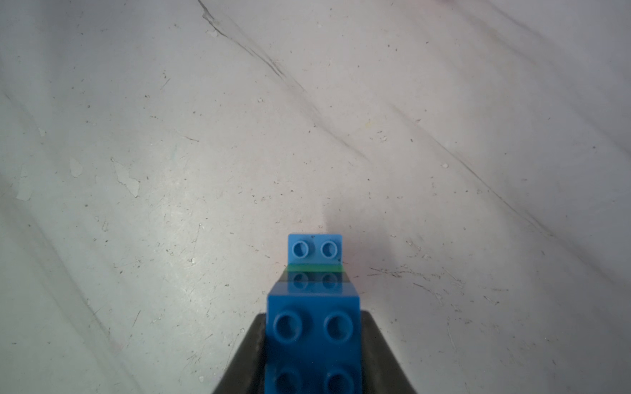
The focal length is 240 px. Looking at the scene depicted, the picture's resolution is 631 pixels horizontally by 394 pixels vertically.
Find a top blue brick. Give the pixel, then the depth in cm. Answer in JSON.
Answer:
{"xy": [313, 352], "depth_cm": 7.8}

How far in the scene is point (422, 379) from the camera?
0.186 meters

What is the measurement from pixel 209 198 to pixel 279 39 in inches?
5.58

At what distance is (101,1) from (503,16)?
14.10 inches

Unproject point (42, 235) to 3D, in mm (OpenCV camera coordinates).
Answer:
(-228, 30, 197)

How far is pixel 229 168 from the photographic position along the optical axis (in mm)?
199

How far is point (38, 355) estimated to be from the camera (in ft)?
0.623

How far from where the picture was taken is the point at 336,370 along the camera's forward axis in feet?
0.249

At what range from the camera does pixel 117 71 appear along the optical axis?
20.6cm

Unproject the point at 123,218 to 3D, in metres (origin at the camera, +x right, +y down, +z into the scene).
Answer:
(-0.160, 0.016, 0.197)

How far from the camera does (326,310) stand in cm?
7.9

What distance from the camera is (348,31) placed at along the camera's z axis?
0.677 feet

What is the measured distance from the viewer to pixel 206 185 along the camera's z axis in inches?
7.79

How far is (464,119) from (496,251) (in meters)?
0.101

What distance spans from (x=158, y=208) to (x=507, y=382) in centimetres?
29.8
